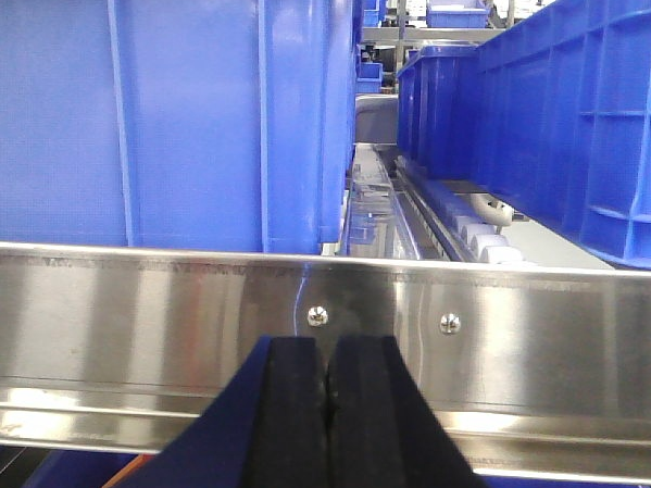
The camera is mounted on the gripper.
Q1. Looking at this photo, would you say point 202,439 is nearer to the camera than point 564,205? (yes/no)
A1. yes

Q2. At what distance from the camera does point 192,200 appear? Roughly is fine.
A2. 27 cm

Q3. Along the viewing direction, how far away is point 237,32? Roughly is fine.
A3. 24 cm

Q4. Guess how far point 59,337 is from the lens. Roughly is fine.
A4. 25 cm

